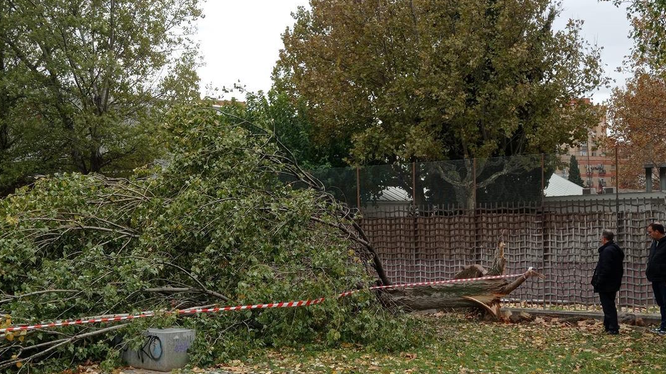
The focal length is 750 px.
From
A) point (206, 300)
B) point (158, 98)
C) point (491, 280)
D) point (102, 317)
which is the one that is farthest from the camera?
point (158, 98)

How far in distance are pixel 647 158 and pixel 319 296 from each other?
37374 millimetres

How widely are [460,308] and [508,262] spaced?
1806 mm

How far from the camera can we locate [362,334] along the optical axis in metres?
9.60

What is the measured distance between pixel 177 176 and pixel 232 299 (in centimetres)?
261

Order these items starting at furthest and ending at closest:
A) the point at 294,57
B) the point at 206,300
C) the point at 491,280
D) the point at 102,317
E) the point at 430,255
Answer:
the point at 294,57
the point at 430,255
the point at 491,280
the point at 206,300
the point at 102,317

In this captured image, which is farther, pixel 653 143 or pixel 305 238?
pixel 653 143

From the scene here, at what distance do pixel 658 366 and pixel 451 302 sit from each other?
13.5 ft

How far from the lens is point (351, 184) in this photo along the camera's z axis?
17393mm

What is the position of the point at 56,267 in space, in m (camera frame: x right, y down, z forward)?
(-3.47, 1.01, 9.36)

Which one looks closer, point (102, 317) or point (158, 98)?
point (102, 317)

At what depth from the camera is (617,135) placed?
3534 cm

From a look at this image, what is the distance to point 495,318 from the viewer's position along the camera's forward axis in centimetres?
1247

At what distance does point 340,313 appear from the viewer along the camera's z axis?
9.50 m

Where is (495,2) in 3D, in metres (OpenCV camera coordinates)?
(5.49, -6.24, 25.13)

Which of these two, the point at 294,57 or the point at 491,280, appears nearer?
the point at 491,280

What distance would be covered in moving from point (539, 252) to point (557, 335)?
9.63ft

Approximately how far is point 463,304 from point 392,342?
9.79 feet

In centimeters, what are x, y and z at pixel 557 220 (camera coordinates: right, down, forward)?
(412, 61, 1370)

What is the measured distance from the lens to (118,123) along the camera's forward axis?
2457cm

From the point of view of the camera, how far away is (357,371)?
314 inches

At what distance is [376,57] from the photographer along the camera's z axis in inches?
991

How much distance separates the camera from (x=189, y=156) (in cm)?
1130
